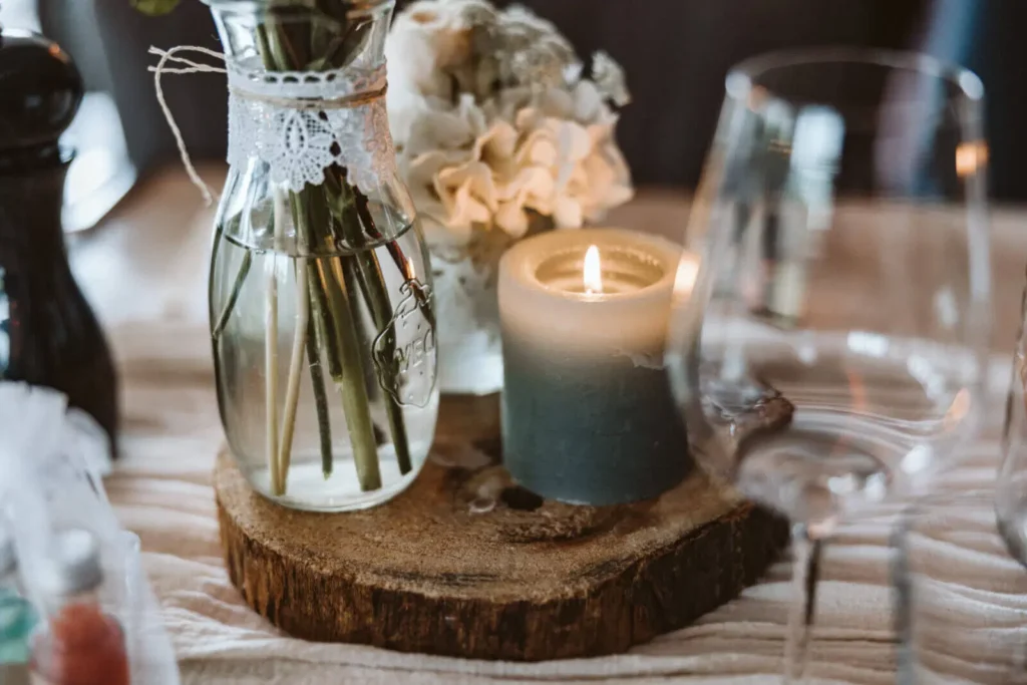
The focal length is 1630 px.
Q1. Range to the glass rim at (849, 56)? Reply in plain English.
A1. From the lens, the glass rim at (849, 56) is about 0.500 metres away.

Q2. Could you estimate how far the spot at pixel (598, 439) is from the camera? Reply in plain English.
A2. The camera's distance to the spot at pixel (598, 439) comes out to 0.575 metres.

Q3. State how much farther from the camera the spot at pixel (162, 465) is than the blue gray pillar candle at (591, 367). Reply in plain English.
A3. Along the optical axis, the spot at pixel (162, 465) is offset behind the blue gray pillar candle at (591, 367) by 0.091 metres.

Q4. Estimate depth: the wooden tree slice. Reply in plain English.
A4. In camera coordinates, the wooden tree slice has a depth of 0.554 metres.

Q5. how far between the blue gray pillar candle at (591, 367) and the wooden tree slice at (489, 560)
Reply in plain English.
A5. The straight-line distance between the blue gray pillar candle at (591, 367) and the wooden tree slice at (489, 560) is 0.075 metres.

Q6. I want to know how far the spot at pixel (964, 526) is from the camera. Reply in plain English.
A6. The distance from the camera to the spot at pixel (964, 526) is 0.578 metres.

